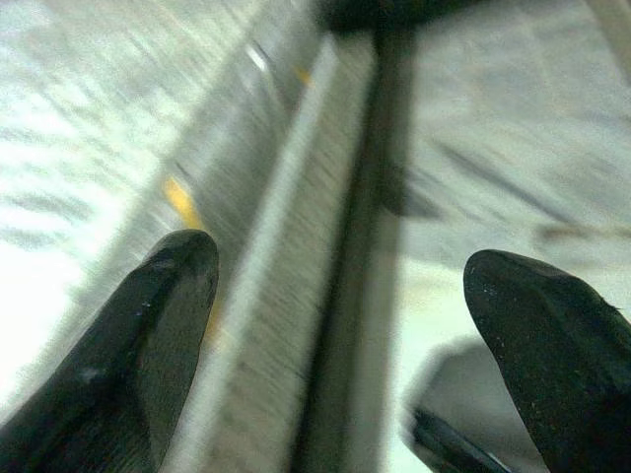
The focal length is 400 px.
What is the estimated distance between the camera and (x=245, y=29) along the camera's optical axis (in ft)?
1.093

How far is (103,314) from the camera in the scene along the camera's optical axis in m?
0.064

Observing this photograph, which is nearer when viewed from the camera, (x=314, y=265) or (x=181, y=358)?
(x=181, y=358)

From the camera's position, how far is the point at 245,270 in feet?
0.854

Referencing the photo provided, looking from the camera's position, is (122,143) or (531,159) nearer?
(122,143)

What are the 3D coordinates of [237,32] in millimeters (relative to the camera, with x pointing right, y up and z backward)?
(-67, 168, -329)

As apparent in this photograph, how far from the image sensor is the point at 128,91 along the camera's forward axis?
297 millimetres

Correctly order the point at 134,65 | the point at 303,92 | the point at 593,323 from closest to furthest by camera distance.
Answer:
the point at 593,323 < the point at 134,65 < the point at 303,92

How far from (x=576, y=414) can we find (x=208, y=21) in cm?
39.4

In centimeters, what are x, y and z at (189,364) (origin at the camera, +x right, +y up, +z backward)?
(-2.8, -2.8, -8.7)

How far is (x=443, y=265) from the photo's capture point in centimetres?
67.6

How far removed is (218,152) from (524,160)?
73.6cm

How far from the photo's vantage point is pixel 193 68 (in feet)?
0.976

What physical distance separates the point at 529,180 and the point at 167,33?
696mm

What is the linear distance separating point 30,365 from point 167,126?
154 millimetres

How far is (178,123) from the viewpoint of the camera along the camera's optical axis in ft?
0.817

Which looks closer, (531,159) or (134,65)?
(134,65)

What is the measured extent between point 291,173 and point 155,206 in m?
0.153

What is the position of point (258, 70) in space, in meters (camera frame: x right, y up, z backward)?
(-0.048, 0.134, -0.323)

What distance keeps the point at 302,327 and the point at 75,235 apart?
8.57 inches

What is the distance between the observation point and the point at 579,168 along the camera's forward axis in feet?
2.569

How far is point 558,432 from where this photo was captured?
68 mm

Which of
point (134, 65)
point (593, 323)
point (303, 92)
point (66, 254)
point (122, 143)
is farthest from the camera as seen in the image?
point (303, 92)
